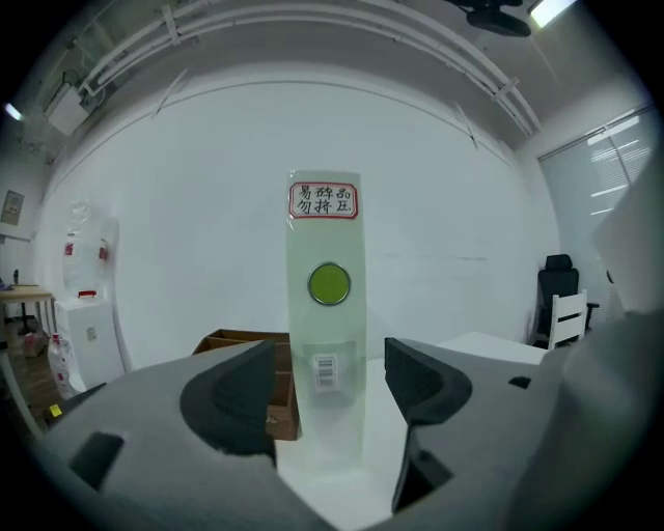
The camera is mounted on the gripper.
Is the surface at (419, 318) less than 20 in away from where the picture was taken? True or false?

false

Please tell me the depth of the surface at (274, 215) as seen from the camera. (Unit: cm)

The camera is 55.2 cm from the surface at (274, 215).

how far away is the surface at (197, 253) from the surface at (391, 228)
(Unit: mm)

Around 790 mm, point to point.

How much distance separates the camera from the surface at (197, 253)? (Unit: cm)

Approximately 49.1 cm.

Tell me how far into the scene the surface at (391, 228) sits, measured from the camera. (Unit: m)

I'd estimate 0.635 m.

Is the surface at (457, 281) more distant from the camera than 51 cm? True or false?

true

